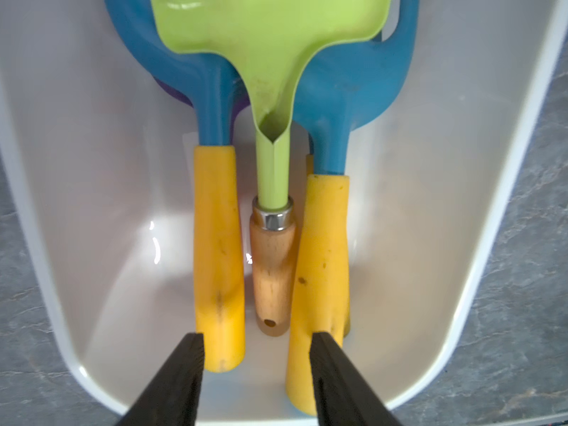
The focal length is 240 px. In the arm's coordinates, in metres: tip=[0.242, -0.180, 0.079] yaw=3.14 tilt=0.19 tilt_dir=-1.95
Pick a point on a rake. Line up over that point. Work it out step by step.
Rake: at (322, 258)
Going straight down, the gripper lands at: (250, 309)
Error right in the picture ~ 0.030 m
Error up in the picture ~ 0.029 m
Picture right, in the arm's axes = (cos(yaw), sin(yaw)) = (cos(3.14), sin(3.14)) = (-1.000, 0.002)
Picture up, in the arm's axes = (-sin(yaw), cos(yaw)) = (-0.002, -1.000)
Move = error right * picture right + error up * picture up = 0.030 * (-1.000, 0.002) + 0.029 * (-0.002, -1.000) = (-0.030, -0.029) m
Target = tip + move = (0.242, -0.180) + (-0.030, -0.029) = (0.212, -0.209) m
Length of the move = sqrt((-0.030)**2 + (-0.029)**2) = 0.042 m
Lined up already (within 0.02 m)? 0.042 >= 0.02, so no
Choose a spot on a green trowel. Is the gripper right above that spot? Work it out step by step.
Green trowel: at (272, 111)
Going straight down, the gripper lands at: (250, 309)
Error right in the picture ~ 0.009 m
Error up in the picture ~ 0.082 m
Picture right, in the arm's axes = (cos(yaw), sin(yaw)) = (cos(3.14), sin(3.14)) = (-1.000, 0.002)
Picture up, in the arm's axes = (-sin(yaw), cos(yaw)) = (-0.002, -1.000)
Move = error right * picture right + error up * picture up = 0.009 * (-1.000, 0.002) + 0.082 * (-0.002, -1.000) = (-0.009, -0.082) m
Target = tip + move = (0.242, -0.180) + (-0.009, -0.082) = (0.233, -0.262) m
Length of the move = sqrt((-0.009)**2 + (-0.082)**2) = 0.082 m
Lined up (within 0.02 m)? 0.082 >= 0.02, so no
